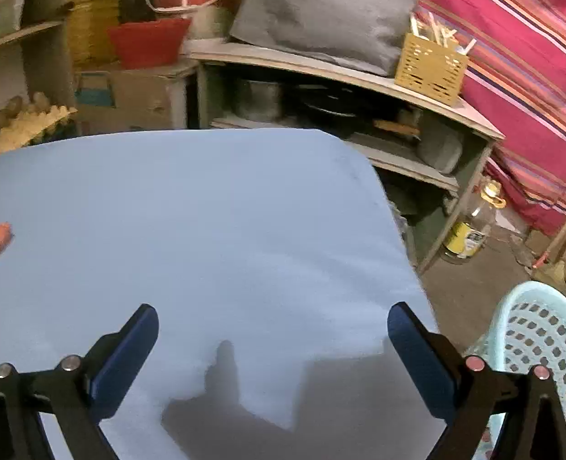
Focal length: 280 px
The distance from the camera to the bottle at (473, 223) is 84 centimetres.
By my estimate, the grey bag at (325, 1) is 48 centimetres from the camera.
The spot at pixel (412, 56) has a depth from the camera of 48 centimetres.
